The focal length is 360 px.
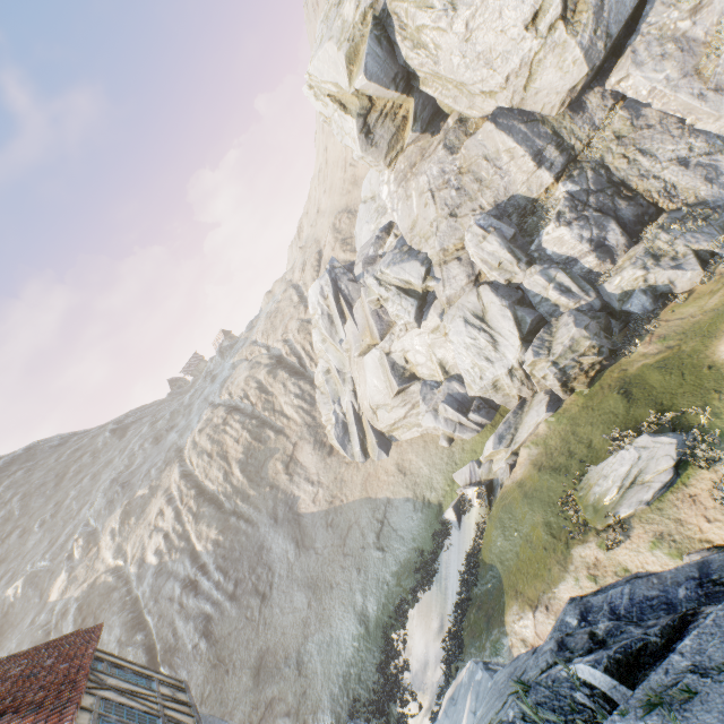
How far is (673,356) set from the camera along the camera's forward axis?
1321 cm

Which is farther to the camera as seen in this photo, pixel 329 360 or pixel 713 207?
pixel 329 360

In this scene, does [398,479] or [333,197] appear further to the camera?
[333,197]

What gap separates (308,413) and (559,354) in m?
25.2

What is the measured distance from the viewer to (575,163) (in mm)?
17953

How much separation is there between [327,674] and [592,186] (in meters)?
28.8

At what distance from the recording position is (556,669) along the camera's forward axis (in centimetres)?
385

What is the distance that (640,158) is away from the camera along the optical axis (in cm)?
1655

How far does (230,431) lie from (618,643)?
42.6 metres

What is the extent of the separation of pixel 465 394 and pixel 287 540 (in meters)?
18.4

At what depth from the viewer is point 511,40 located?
1673 cm

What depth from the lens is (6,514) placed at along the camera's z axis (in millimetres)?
71875

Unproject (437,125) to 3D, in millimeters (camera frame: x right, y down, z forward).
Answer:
(4728, -14894, 22750)

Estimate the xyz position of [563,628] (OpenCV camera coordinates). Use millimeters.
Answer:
(3569, 4709, 6398)

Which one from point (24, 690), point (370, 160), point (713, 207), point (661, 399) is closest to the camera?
point (24, 690)

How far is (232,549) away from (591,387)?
29.8 metres

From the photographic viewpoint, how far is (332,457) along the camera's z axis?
3106 centimetres

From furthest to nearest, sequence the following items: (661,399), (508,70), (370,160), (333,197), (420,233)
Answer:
(333,197) > (370,160) > (420,233) > (508,70) > (661,399)

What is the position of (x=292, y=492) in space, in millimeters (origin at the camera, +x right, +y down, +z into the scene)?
(-6132, 11516, 31906)

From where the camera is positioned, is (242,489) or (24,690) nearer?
(24,690)

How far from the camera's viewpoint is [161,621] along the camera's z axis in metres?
29.3

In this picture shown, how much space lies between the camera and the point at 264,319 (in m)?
58.7

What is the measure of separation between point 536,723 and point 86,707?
27.2ft
